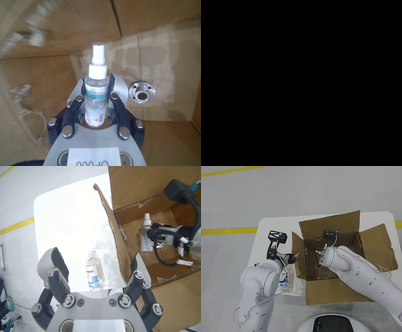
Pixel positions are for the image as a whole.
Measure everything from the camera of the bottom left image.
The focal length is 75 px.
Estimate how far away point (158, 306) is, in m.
0.064
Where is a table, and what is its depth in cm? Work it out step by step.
Location: (63, 213)
Endpoints: (68, 184), (85, 291)
Apparent size = √((85 − 68)² + (291 − 184)²) = 108 px
True size ≈ 58.8 cm
Depth = focal length × true size / apparent size = 75 × 58.8 / 108 = 40.8 cm
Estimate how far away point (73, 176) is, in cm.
104.2
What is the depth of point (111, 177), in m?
0.137
